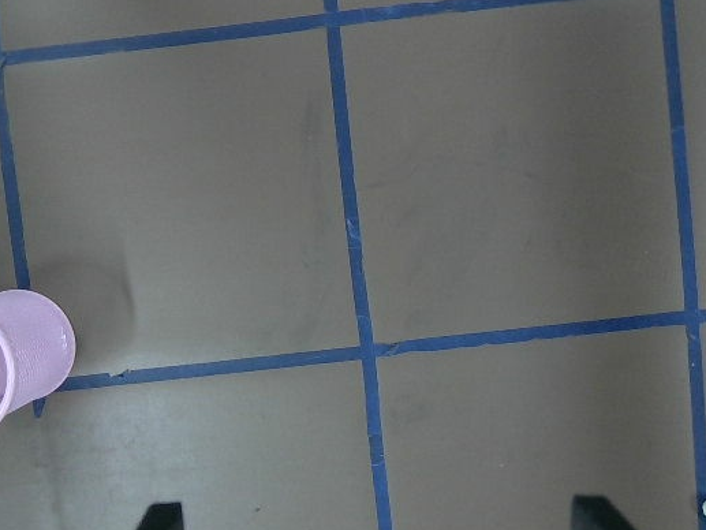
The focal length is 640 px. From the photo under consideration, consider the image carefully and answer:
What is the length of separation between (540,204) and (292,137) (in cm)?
18.5

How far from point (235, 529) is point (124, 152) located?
11.44 inches

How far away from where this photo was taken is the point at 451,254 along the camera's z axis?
466mm

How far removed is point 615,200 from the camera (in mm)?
468

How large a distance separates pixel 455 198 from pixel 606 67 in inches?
5.56

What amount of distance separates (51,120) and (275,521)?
1.104ft

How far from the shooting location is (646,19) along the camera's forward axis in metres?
0.464

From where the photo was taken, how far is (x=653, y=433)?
0.475 meters

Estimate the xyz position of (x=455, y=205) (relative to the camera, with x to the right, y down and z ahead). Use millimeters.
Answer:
(74, -43, 464)

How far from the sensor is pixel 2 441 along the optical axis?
1.509 feet

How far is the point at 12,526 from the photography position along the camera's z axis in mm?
463

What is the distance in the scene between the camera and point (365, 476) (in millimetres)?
470

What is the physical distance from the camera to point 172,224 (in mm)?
458

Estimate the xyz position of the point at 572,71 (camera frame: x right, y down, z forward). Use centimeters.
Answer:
(15.6, -13.7, 46.3)

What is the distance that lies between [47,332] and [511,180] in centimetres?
34.0

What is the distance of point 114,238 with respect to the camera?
0.457 m

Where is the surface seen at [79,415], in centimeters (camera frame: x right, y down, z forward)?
(-20.3, 11.2, 46.1)

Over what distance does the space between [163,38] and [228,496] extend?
338 mm
